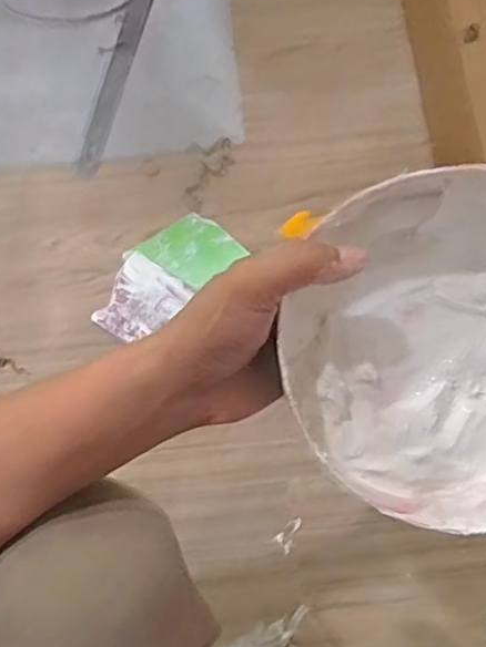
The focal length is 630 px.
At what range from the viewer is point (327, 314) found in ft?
1.23

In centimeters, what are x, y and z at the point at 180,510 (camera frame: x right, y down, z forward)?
(-7.1, 21.3, 68.5)

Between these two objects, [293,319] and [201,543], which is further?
[201,543]

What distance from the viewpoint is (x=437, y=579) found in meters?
0.68

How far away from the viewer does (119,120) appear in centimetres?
87.3

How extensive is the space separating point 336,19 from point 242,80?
16.4cm

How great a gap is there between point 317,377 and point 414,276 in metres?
0.08

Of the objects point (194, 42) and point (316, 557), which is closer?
point (316, 557)

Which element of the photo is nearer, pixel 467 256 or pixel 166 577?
pixel 166 577

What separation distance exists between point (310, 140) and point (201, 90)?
0.16 m

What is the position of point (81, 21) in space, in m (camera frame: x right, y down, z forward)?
(-0.226, -0.410, 0.920)

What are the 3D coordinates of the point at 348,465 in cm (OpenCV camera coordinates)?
(6.5, 8.9, 38.1)

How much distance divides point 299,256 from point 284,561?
19.01 inches

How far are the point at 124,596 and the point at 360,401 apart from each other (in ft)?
0.60

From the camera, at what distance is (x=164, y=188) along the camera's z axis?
0.84 metres

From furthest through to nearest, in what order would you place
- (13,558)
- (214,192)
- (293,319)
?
(214,192), (293,319), (13,558)

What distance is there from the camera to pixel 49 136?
86.2cm

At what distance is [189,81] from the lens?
0.89 metres

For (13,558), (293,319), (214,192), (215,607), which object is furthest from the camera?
(214,192)

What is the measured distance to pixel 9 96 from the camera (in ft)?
2.88

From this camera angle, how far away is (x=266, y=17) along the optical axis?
0.94 meters

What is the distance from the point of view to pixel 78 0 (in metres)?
0.93

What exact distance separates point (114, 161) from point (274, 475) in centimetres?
46.2
